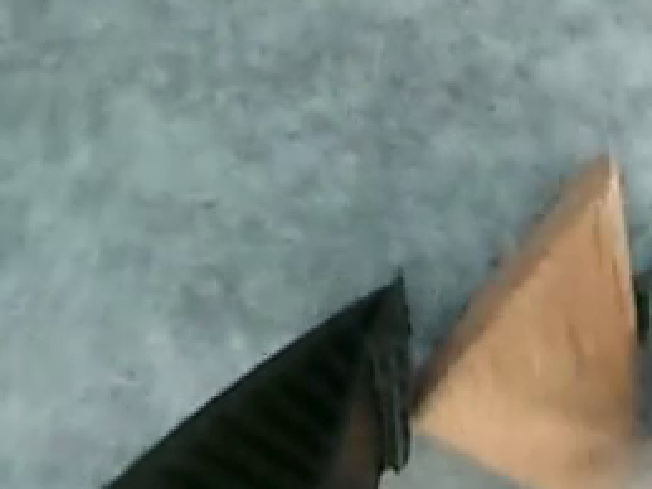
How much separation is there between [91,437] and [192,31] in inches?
1.86

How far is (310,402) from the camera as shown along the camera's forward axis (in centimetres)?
10.8

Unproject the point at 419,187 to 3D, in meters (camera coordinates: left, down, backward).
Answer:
(-0.009, -0.005, -0.108)

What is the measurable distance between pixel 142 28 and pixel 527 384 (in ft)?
0.162

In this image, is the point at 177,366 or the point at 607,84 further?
the point at 177,366

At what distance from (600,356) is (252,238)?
36 mm

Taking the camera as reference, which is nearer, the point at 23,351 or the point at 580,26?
the point at 580,26

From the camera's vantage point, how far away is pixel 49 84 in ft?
0.355

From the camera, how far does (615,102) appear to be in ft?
0.331

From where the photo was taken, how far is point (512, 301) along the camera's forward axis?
10.7cm

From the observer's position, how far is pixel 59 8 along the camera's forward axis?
0.105 meters

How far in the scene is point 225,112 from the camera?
0.350 feet

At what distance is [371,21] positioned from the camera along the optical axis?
0.330ft

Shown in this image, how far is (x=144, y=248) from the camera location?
115mm

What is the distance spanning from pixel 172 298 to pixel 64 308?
1.1cm

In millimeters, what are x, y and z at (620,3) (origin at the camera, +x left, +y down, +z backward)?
(-26, -21, -97)
